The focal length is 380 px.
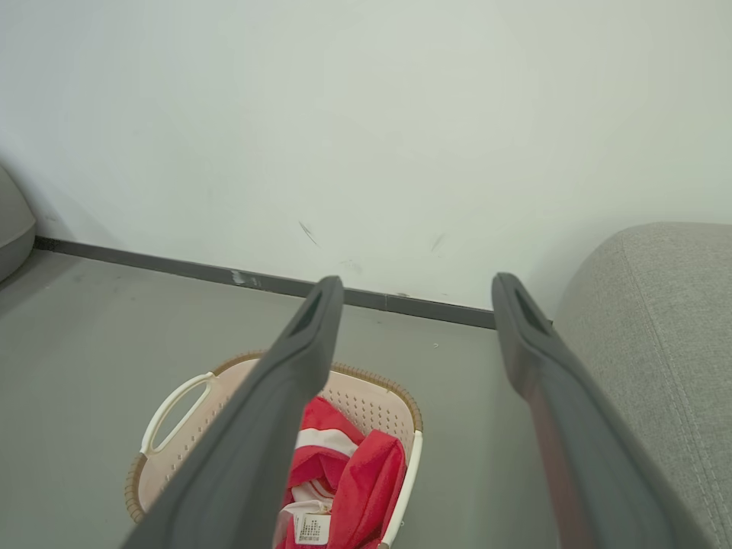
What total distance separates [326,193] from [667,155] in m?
0.512

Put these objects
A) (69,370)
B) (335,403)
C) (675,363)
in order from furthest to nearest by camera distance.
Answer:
1. (69,370)
2. (335,403)
3. (675,363)

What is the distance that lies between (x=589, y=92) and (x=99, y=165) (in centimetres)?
92.9

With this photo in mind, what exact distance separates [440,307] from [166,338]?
1.835 ft

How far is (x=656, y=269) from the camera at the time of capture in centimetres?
33.1

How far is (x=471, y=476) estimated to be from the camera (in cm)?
52.6

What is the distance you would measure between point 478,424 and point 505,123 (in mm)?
455

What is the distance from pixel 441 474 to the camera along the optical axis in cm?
53.2

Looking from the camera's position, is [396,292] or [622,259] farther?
[396,292]

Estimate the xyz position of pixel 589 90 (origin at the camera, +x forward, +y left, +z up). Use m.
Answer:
(0.439, -0.277, 0.229)

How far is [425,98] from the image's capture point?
1.706 ft

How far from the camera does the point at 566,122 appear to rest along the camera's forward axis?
0.472m

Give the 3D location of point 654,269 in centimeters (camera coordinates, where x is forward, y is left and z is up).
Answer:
(33.2, -27.4, 0.5)

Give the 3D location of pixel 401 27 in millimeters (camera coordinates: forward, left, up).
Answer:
(477, -47, 319)

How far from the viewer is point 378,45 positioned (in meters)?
0.500

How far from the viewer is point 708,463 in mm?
203

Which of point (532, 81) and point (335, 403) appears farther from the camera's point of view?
point (335, 403)

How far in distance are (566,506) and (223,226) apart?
2.763 feet

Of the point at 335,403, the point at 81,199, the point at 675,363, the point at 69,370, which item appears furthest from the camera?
the point at 81,199

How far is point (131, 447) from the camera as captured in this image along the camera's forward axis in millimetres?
612

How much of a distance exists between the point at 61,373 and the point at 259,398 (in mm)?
883

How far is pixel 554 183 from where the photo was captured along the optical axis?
1.722ft

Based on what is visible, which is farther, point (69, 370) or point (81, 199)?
point (81, 199)
